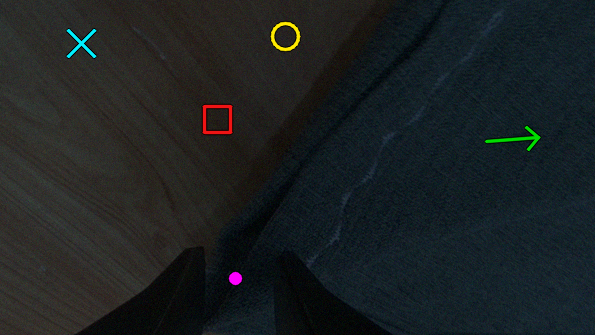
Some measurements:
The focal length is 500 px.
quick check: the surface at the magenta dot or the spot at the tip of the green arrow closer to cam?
the surface at the magenta dot
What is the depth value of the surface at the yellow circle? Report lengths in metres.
about 0.153 m
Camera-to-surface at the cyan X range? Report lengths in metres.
about 0.137 m
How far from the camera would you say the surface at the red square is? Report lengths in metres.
about 0.157 m
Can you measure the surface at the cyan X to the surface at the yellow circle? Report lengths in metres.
about 0.060 m
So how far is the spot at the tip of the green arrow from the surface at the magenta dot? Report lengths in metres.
about 0.121 m
